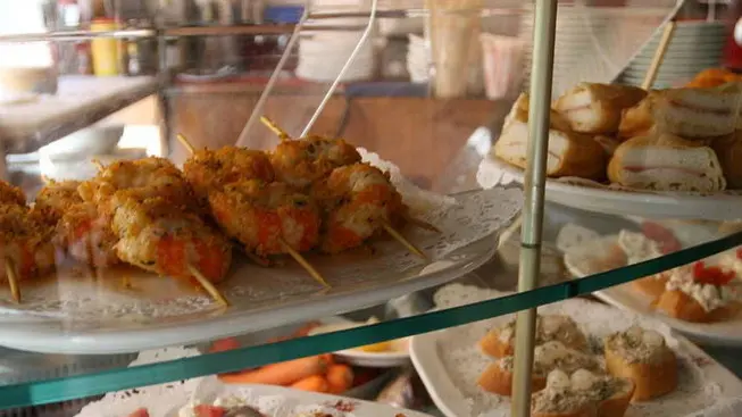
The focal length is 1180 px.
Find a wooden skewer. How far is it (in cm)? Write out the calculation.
Pixel: (282, 242)
Endpoints: (182, 135), (325, 285)
Size in pixels = √((325 - 182)² + (285 - 135)²) = 207 px
True size ≈ 12.1 cm
Distance = focal length · true size / size in pixels = 1180 · 12.1 / 207 = 69.0 cm
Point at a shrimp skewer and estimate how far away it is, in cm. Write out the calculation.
Pixel: (255, 205)
Endpoints: (180, 136), (328, 285)
Size in pixels = √((328 - 180)² + (285 - 136)²) = 210 px
True size ≈ 12.4 cm
Distance = focal length · true size / size in pixels = 1180 · 12.4 / 210 = 69.7 cm
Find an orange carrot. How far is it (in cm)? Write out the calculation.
Pixel: (278, 372)
Endpoints: (222, 381), (326, 364)
Size in pixels = √((326 - 222)² + (381 - 364)²) = 105 px
True size ≈ 8.4 cm
Distance = focal length · true size / size in pixels = 1180 · 8.4 / 105 = 94.4 cm
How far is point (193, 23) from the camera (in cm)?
81.2
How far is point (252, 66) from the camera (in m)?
0.86
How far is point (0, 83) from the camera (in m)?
0.69
